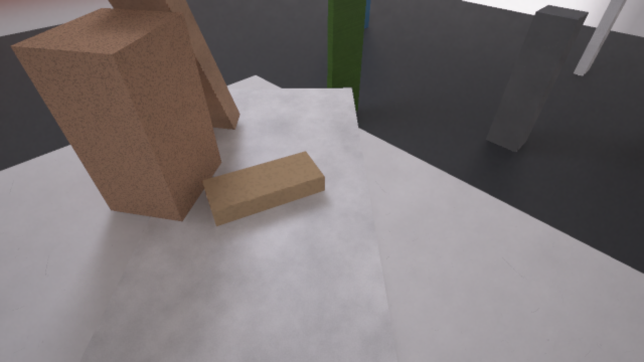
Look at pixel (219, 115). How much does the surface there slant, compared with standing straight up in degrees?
23

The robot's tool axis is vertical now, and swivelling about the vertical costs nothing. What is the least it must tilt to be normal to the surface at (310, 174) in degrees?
1

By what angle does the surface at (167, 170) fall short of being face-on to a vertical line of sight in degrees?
89

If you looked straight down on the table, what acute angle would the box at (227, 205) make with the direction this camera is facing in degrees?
64

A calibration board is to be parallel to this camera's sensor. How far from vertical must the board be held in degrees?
42

